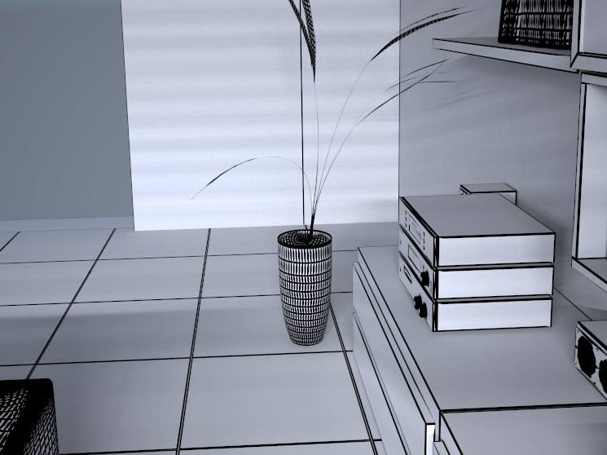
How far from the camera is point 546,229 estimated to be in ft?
6.54

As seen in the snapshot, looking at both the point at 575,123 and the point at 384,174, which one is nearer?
the point at 575,123

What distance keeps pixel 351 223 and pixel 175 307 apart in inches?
62.5

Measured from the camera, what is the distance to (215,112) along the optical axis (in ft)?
14.2

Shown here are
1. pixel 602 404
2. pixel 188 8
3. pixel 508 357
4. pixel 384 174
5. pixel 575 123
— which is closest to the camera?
pixel 602 404

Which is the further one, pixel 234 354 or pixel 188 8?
pixel 188 8

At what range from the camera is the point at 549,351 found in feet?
6.33

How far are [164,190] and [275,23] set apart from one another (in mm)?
1234

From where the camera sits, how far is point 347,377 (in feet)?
8.97

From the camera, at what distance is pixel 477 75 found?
2.92 metres

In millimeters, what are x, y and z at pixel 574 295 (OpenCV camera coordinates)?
(802, 197, 2210)

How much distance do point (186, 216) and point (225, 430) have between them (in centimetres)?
226

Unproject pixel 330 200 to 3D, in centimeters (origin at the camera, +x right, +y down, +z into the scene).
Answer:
(17, -17, 454)

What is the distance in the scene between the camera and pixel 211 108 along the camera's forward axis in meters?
4.31

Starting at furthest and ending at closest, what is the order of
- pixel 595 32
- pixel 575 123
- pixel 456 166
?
pixel 456 166
pixel 575 123
pixel 595 32

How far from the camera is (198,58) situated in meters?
4.22

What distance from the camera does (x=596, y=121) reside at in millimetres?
1459

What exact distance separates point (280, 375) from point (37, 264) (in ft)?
6.02

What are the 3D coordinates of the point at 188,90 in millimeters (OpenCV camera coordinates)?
(-696, -829, 4267)

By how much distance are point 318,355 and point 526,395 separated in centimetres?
127

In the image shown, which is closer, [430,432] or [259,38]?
[430,432]

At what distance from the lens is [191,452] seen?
2290 mm

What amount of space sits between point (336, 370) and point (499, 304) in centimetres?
93
